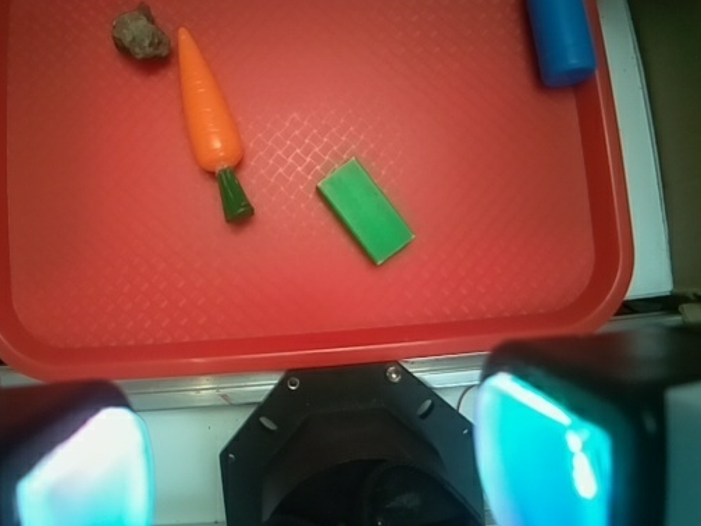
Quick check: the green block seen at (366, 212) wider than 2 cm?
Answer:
yep
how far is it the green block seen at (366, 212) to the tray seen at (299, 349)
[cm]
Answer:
9.2 cm
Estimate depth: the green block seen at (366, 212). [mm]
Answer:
280 mm
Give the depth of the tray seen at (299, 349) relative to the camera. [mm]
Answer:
268 mm
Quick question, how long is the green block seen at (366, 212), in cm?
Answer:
6.3 cm
